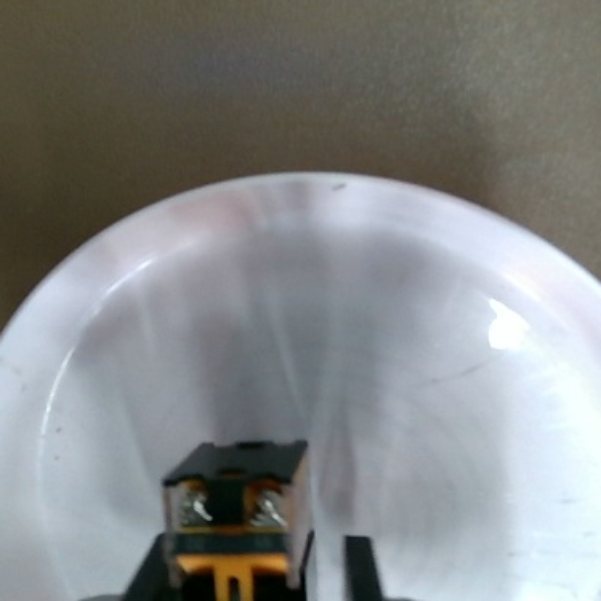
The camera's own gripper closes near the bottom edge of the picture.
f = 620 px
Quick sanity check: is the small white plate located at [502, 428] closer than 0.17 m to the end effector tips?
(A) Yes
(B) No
A
